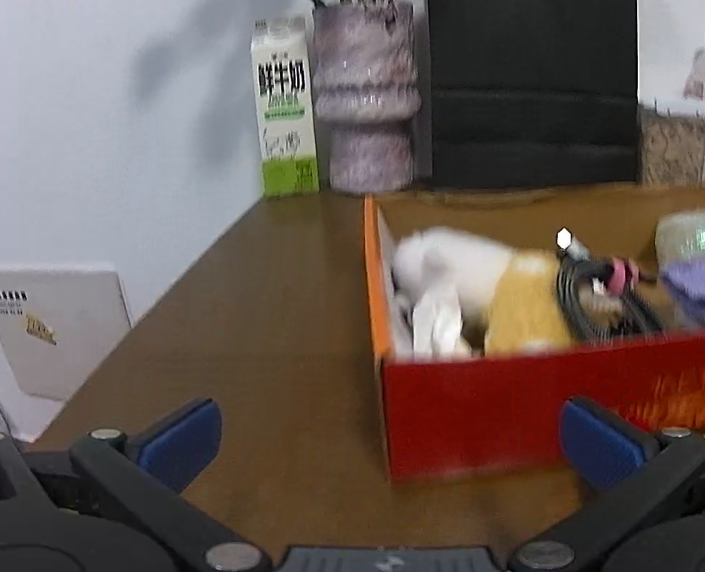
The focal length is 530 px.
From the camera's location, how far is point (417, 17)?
2.102ft

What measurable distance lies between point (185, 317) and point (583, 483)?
0.31 m

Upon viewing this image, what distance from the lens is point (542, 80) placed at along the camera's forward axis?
0.57 m

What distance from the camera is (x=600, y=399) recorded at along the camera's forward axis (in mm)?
207

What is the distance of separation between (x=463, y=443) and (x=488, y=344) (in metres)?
0.06

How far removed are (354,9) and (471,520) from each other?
0.55 meters

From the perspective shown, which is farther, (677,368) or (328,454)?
(328,454)

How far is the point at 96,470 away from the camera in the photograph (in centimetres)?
8.2

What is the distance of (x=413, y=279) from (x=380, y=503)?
133 millimetres

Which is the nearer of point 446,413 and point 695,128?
point 446,413

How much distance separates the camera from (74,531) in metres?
0.06

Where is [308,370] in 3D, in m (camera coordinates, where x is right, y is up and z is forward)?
(-0.028, -0.053, 0.330)

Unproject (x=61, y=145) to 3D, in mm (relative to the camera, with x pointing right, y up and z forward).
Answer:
(-533, 249, 844)

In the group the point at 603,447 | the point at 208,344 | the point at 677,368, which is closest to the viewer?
the point at 603,447

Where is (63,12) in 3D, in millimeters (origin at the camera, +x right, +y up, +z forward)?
(-511, 465, 736)

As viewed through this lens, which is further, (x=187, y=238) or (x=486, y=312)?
(x=187, y=238)

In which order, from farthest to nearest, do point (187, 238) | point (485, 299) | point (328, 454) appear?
point (187, 238), point (485, 299), point (328, 454)

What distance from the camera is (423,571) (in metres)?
0.06

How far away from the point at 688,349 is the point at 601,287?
102 millimetres

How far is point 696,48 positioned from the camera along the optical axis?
0.59 m

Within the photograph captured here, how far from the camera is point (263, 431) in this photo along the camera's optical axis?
0.917 feet

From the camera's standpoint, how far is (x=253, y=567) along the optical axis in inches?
2.34

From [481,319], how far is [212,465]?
16.8 cm
